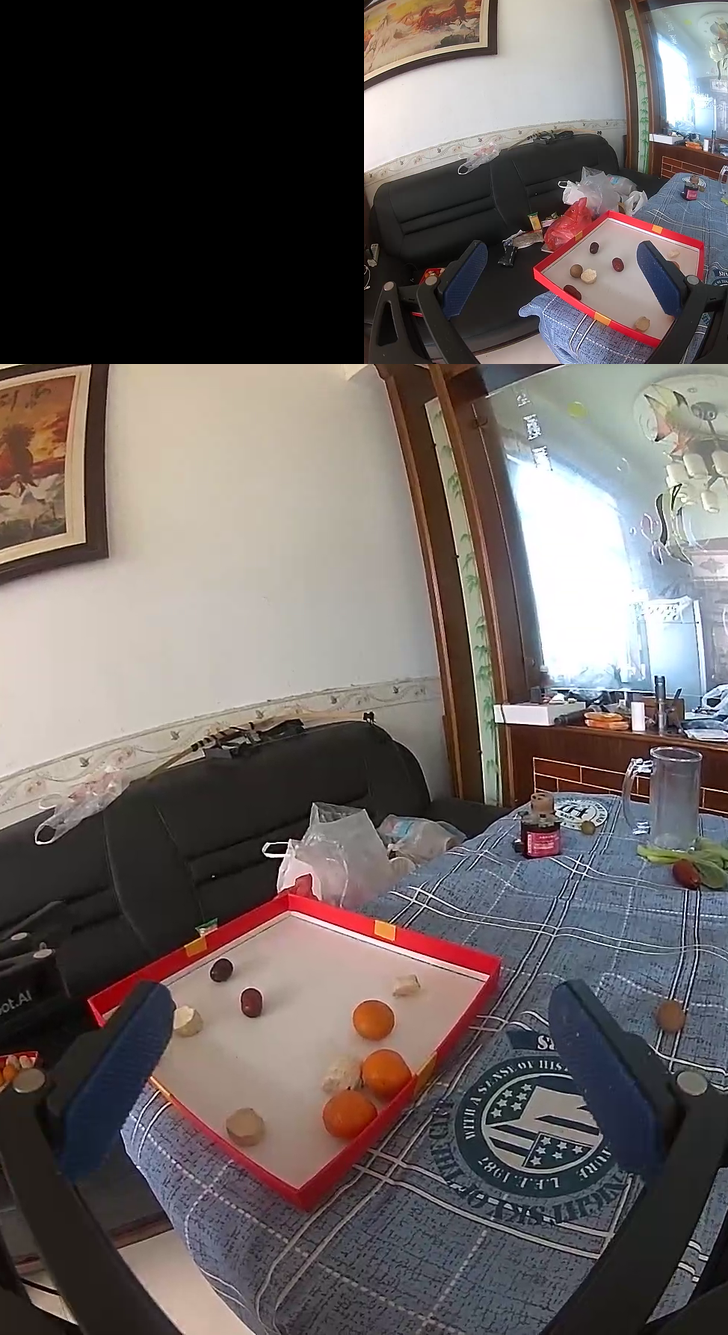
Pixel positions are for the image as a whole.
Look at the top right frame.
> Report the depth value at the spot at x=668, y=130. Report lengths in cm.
119.9 centimetres.
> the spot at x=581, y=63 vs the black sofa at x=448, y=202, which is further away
The spot at x=581, y=63.
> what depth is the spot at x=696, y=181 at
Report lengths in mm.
451 millimetres.
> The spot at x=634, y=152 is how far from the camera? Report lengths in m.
1.551 metres.
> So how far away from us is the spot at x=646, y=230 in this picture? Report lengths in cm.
36.2 centimetres.
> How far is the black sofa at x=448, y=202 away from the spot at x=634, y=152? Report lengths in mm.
1576 millimetres.
